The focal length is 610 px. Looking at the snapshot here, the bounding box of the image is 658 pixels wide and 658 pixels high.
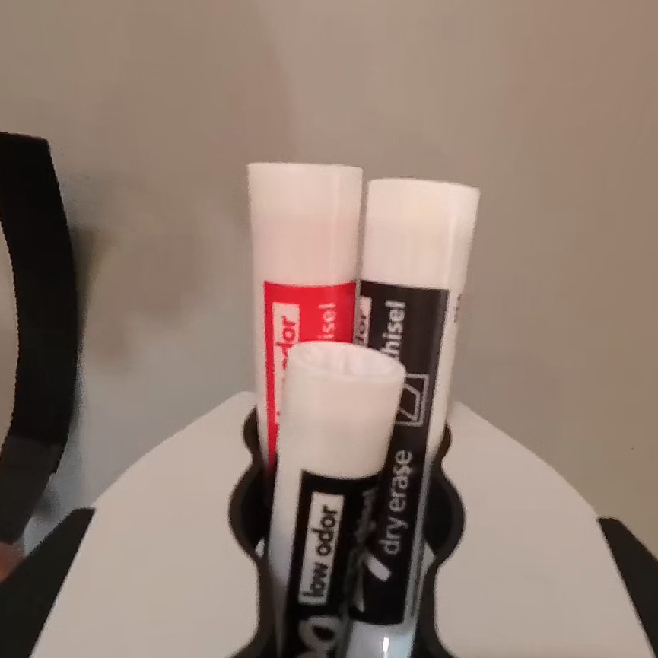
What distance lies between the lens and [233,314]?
215 mm

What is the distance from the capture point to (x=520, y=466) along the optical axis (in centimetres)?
10.2

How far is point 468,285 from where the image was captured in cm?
20.6

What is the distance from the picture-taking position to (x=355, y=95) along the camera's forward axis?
8.07 inches

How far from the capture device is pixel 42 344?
220mm
